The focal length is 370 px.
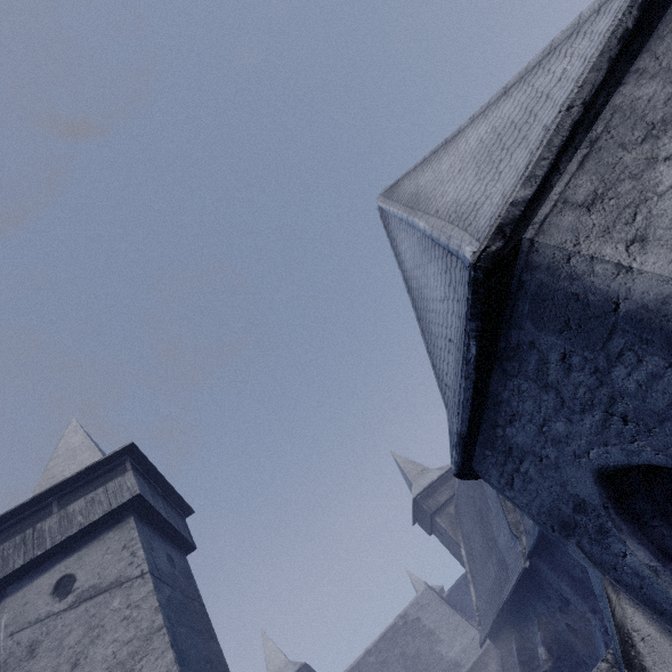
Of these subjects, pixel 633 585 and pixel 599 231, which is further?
pixel 633 585

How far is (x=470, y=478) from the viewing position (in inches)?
173

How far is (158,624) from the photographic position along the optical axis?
7428mm

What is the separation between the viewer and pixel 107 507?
9.24 meters

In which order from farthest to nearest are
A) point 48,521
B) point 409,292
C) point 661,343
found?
point 48,521, point 409,292, point 661,343

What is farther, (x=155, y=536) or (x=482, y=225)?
(x=155, y=536)

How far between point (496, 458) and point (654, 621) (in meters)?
1.67

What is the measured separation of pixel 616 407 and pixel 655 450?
339 mm

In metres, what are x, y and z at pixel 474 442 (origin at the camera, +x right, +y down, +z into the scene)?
(1.48, 1.13, 3.81)

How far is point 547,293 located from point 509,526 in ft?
44.3

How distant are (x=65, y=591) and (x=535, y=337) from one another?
11.0m

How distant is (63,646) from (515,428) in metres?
9.99

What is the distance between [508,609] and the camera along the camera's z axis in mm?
15920

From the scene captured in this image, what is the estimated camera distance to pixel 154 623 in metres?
7.45

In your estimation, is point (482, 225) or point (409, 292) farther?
point (409, 292)

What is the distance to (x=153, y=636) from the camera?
7291mm

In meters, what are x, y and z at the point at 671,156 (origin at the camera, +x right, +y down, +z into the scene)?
(1.93, -1.03, 2.09)

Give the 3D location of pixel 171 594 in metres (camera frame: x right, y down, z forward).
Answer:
(-3.93, 6.23, 8.66)

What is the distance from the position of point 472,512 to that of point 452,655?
52.3 ft

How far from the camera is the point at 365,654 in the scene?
30019 mm

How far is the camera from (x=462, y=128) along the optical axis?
5049mm

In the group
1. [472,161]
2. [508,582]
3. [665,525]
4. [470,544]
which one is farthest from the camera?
[470,544]

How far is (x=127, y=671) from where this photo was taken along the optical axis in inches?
273
